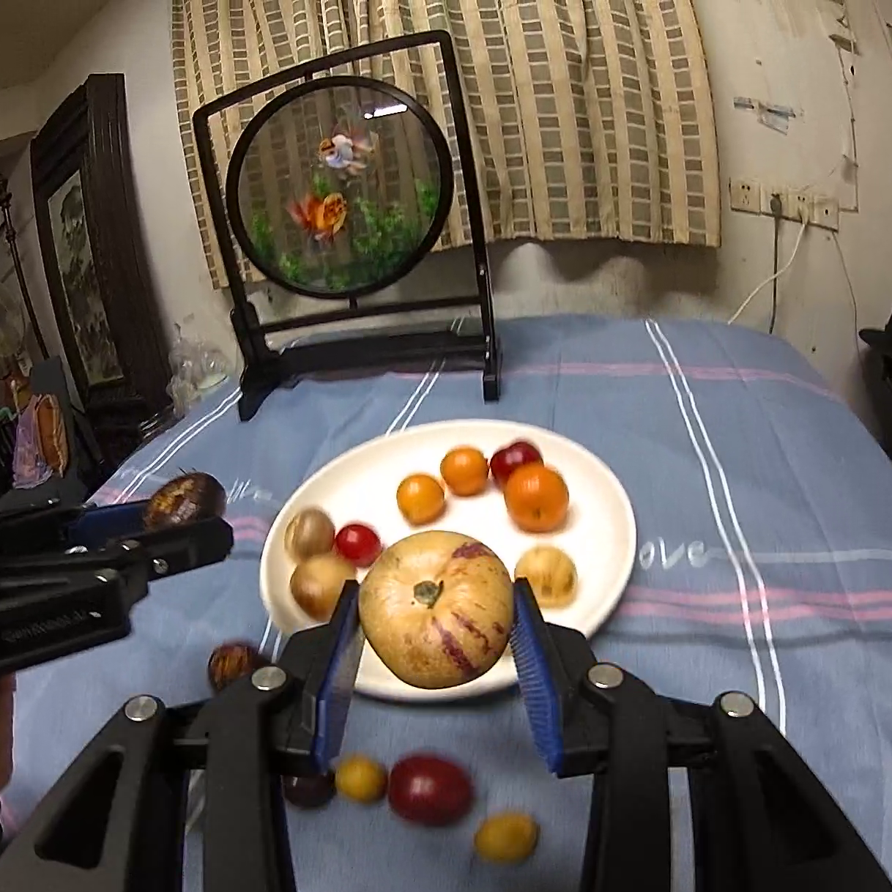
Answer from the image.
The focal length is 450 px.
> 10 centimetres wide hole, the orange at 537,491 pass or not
yes
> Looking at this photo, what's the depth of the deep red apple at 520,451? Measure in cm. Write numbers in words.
thirty-three centimetres
